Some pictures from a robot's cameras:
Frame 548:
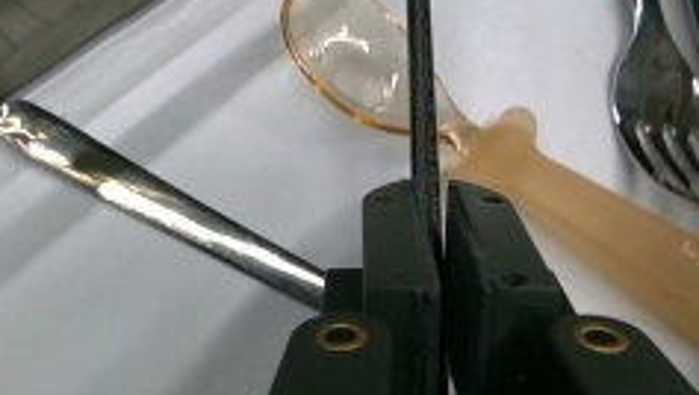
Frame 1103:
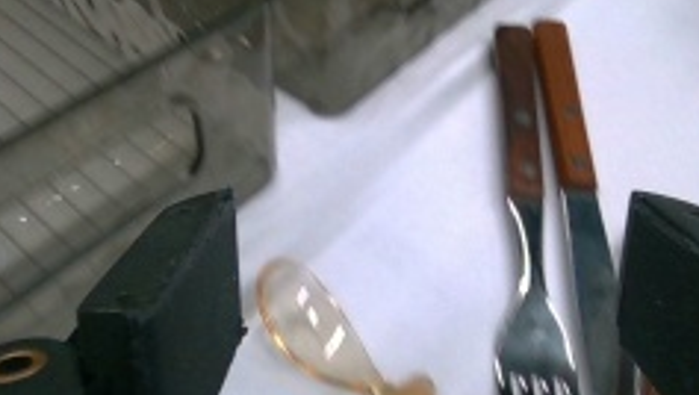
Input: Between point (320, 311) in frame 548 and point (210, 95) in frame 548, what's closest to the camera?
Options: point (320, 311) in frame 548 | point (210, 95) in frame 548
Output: point (320, 311) in frame 548
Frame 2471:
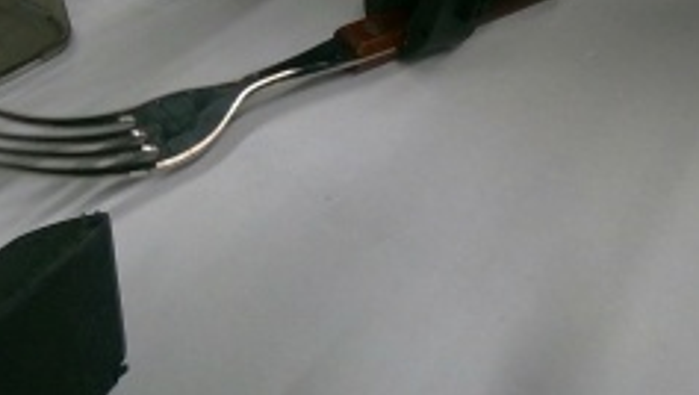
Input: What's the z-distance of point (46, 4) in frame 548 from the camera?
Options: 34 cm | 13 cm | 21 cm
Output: 13 cm
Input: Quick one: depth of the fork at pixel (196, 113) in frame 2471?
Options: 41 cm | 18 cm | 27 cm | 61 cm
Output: 18 cm
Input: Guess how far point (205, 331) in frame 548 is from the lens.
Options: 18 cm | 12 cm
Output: 12 cm
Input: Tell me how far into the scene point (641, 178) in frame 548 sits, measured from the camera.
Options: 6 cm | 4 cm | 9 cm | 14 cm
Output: 14 cm
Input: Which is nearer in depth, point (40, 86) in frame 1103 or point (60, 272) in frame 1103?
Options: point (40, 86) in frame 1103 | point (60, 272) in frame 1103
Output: point (60, 272) in frame 1103
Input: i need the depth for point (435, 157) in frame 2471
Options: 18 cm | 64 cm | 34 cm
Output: 18 cm
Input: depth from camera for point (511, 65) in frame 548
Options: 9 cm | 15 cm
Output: 15 cm
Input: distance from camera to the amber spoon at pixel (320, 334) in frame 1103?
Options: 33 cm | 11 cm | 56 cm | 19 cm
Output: 19 cm
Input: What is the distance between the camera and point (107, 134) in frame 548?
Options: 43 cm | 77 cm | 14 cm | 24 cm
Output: 14 cm
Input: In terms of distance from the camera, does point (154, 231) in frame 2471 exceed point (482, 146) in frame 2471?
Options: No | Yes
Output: No
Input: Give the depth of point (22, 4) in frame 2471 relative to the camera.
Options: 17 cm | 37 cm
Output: 17 cm
